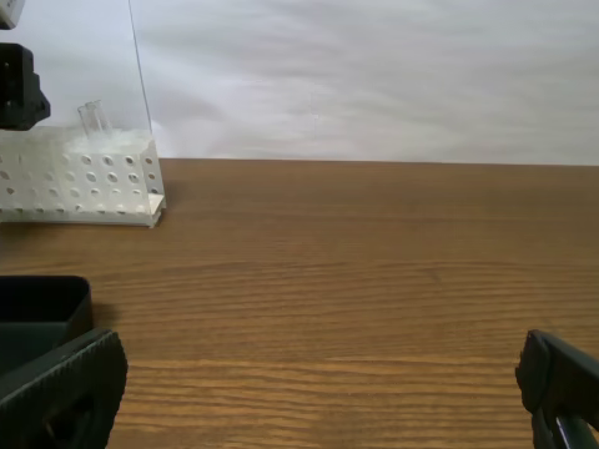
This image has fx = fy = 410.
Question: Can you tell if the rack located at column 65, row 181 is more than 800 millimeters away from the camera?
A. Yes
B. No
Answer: B. No

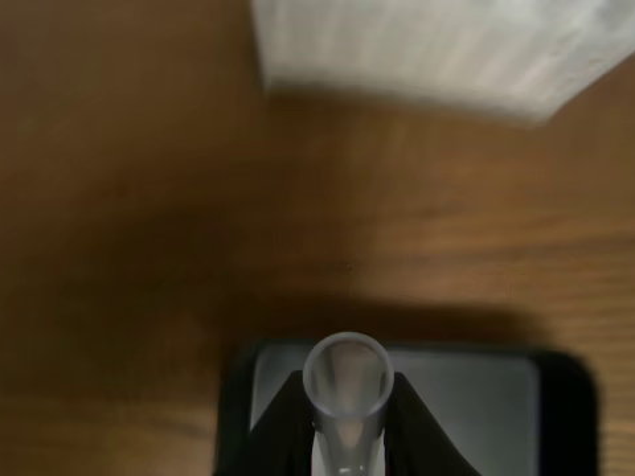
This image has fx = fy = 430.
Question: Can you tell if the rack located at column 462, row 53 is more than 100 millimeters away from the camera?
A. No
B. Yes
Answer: B. Yes

